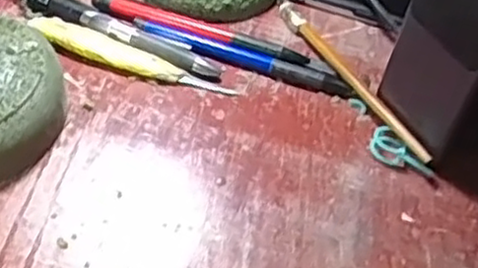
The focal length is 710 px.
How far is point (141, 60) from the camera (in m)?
0.417
